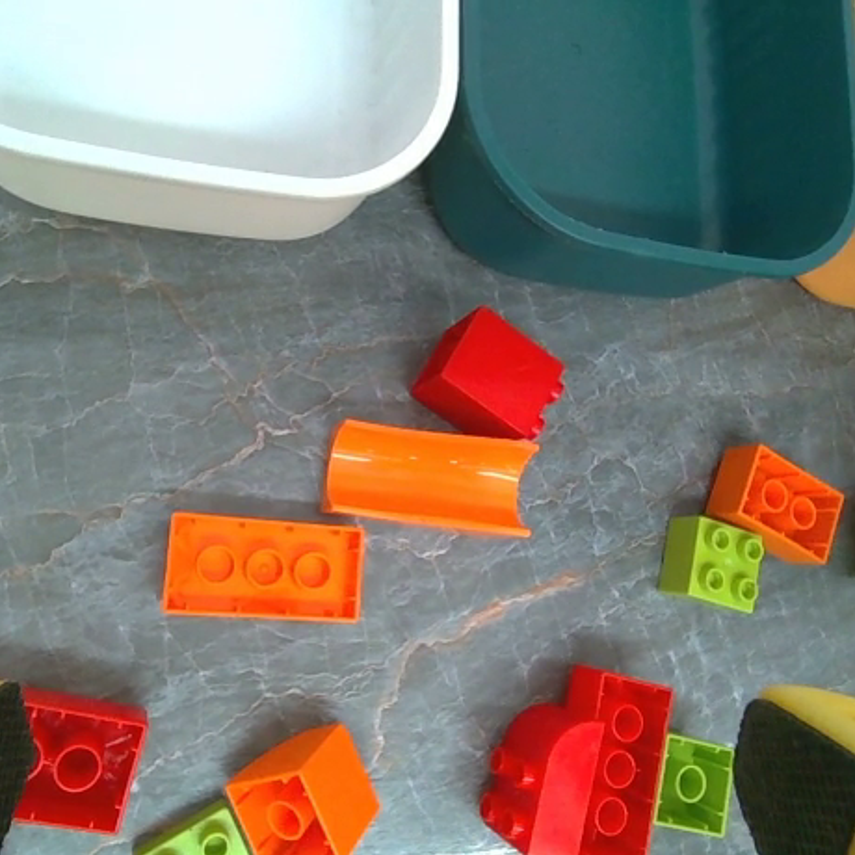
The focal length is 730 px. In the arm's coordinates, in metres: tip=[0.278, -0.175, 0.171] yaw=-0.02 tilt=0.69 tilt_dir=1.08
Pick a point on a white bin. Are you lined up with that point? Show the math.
White bin: pixel (160, 92)
Going straight down, the gripper lands at: (221, 622)
Gap right in the picture ~ -0.025 m
Gap up in the picture ~ 0.186 m
Picture right, in the arm's axes = (cos(yaw), sin(yaw)) = (cos(-0.02), sin(-0.02)) = (1.000, -0.020)
Picture up, in the arm's axes = (-sin(yaw), cos(yaw)) = (0.020, 1.000)
Move = gap right * picture right + gap up * picture up = -0.025 * (1.000, -0.020) + 0.186 * (0.020, 1.000) = (-0.021, 0.186) m
Goal = tip + move = (0.278, -0.175) + (-0.021, 0.186) = (0.257, 0.011) m
Distance to move = sqrt((-0.021)**2 + 0.186**2) = 0.187 m
Lined up (within 0.02 m)? 0.187 >= 0.02, so no
